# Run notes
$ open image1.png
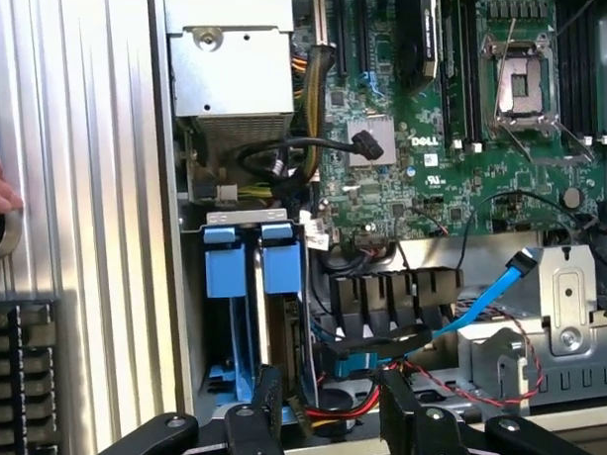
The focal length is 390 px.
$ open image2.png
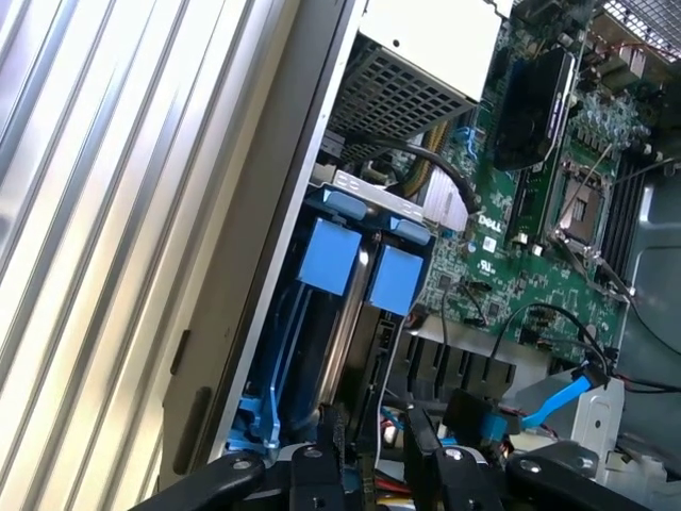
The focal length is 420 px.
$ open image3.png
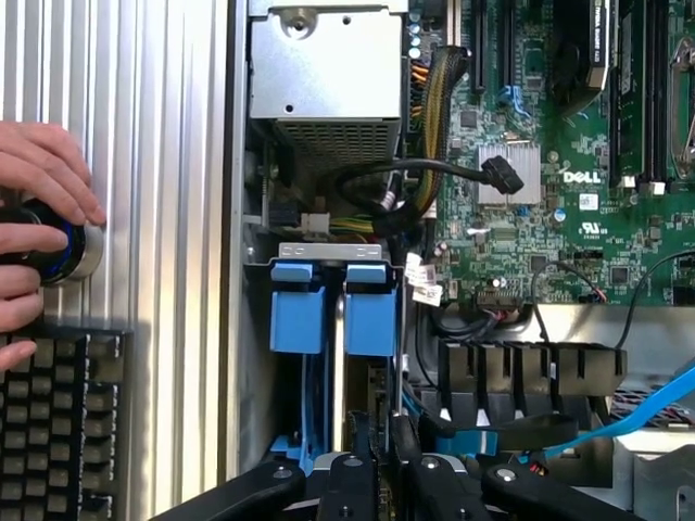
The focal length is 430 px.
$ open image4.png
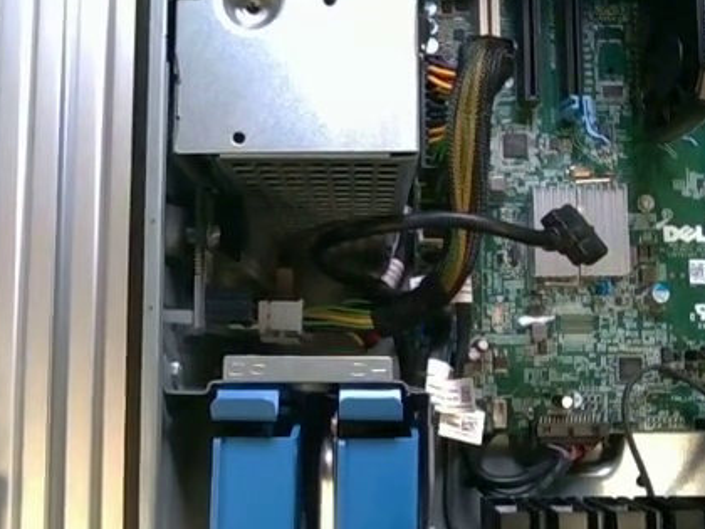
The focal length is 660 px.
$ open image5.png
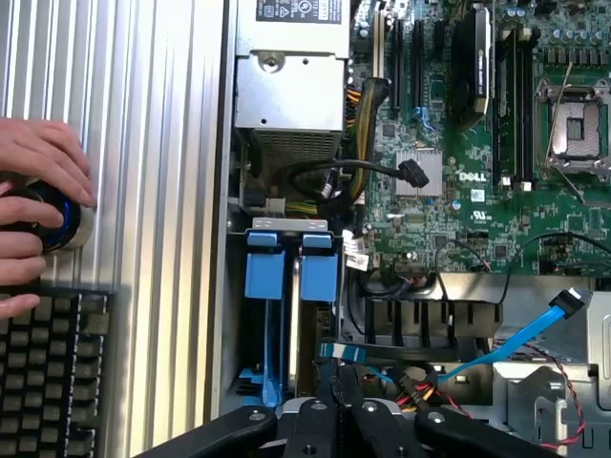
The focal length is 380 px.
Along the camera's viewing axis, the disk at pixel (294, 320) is 23 cm out.
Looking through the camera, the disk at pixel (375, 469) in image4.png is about 17 cm away.
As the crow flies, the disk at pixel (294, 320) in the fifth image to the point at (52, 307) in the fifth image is 25 cm.
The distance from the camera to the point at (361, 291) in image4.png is 29 cm.
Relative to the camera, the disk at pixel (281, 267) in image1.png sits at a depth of 22 cm.
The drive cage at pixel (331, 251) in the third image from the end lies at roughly 18 cm from the camera.
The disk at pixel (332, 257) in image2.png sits 17 cm from the camera.
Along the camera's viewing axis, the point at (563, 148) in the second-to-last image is 32 cm out.
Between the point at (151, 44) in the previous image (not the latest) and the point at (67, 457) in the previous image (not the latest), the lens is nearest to the point at (151, 44) in the previous image (not the latest).
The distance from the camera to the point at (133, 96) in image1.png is 36 cm.
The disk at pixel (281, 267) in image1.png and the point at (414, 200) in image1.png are 20 cm apart.
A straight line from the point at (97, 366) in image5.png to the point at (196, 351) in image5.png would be 9 cm long.
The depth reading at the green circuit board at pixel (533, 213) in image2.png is 36 cm.
